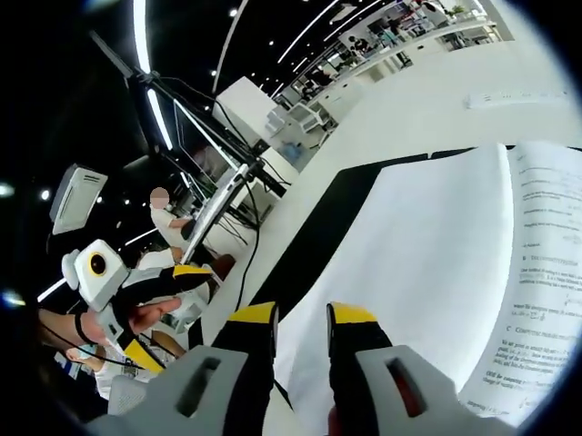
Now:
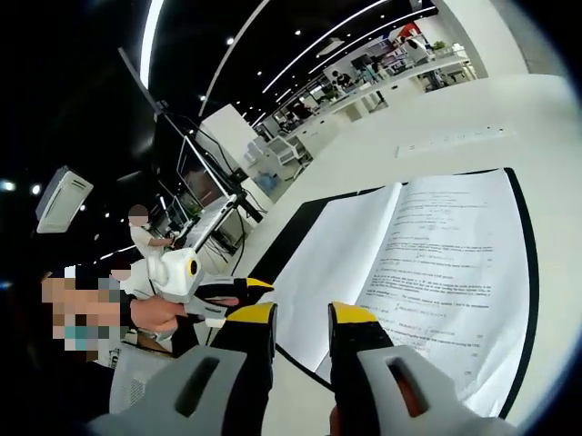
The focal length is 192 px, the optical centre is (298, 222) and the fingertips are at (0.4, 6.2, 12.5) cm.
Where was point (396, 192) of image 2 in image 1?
[503, 157]
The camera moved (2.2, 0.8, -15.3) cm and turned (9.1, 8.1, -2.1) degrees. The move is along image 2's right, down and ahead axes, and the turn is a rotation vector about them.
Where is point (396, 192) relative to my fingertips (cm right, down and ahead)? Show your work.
Same point in image 1: (503, 157)
Lens distortion: too large to triangulate
Estimated depth ≈ 27.8 cm
Right of the camera ≈ 15.6 cm
Down from the camera ≈ -4.8 cm
From the fingertips = (right, down, depth) − fingertips = (15.6, -4.8, 27.8) − (0.4, 6.2, 12.5) = (15.2, -11.0, 15.3) cm
Is that point where the fingertips would close? no
